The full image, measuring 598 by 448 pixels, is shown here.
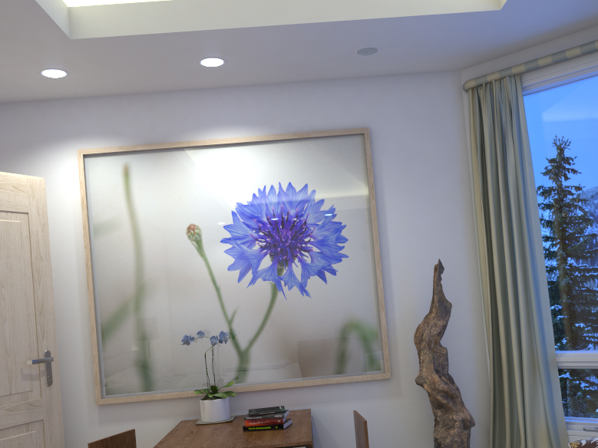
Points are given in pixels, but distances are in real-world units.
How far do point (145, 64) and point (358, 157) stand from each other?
1.27 meters

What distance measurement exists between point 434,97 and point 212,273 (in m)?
1.66

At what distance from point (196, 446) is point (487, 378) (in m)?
1.76

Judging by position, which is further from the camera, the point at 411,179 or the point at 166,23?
the point at 411,179

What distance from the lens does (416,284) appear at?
3.92 metres

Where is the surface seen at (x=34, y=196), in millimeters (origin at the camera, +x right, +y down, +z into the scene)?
(-1431, -147, 3787)

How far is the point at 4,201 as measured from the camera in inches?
143

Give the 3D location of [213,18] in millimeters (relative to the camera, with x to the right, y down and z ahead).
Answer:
(-389, -944, 3241)

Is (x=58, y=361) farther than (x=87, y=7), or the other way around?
(x=58, y=361)

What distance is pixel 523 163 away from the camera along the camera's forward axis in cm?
372

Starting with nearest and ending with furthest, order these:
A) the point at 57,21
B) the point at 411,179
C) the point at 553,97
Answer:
the point at 57,21 → the point at 553,97 → the point at 411,179

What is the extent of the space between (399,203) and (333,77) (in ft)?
2.71

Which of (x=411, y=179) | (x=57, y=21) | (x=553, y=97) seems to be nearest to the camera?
(x=57, y=21)

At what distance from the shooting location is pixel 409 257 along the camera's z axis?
12.9 feet

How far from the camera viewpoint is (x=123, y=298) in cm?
392

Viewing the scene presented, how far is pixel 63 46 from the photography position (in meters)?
3.31

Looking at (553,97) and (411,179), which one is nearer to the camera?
(553,97)

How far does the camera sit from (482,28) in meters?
3.44

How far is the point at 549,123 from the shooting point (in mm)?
3742

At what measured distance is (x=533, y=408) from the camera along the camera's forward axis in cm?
358

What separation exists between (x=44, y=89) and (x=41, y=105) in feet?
0.68

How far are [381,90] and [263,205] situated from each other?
3.18ft

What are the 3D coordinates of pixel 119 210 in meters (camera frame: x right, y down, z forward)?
(-1.03, -0.07, 3.98)
